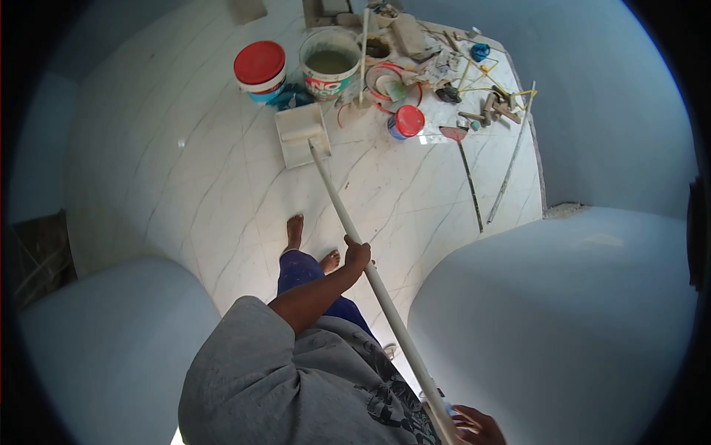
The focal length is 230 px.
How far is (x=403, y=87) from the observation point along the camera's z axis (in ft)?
4.233

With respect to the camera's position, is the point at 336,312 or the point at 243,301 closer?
the point at 243,301

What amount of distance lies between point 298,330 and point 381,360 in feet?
0.562

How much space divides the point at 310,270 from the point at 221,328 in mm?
556

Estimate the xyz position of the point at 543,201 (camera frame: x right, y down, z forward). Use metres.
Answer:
(1.893, -0.311, 1.715)

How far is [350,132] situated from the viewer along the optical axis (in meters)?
1.303

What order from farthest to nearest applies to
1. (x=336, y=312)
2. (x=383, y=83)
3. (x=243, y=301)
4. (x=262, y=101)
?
(x=383, y=83), (x=262, y=101), (x=336, y=312), (x=243, y=301)

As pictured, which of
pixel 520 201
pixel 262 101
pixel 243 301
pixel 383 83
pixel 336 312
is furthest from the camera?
pixel 520 201

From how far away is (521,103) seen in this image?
149.6 centimetres

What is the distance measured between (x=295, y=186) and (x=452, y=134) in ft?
3.689

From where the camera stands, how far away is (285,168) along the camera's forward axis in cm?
126.0

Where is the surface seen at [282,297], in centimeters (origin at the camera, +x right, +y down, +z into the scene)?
(-14.0, 12.4, 40.7)

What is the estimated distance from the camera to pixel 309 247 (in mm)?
1353

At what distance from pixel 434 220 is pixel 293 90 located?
1.262m

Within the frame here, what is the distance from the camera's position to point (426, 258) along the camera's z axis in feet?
4.942

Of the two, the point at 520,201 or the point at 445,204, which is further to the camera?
the point at 520,201

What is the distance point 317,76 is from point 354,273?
0.967 m

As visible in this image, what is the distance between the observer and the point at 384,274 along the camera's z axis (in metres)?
1.467

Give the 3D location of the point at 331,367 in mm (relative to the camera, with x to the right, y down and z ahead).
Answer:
(-38, 215, 316)

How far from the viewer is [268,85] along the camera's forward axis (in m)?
0.970

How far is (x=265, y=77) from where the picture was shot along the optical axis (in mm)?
899

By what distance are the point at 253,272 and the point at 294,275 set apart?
750 mm

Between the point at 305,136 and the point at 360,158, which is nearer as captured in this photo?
the point at 305,136
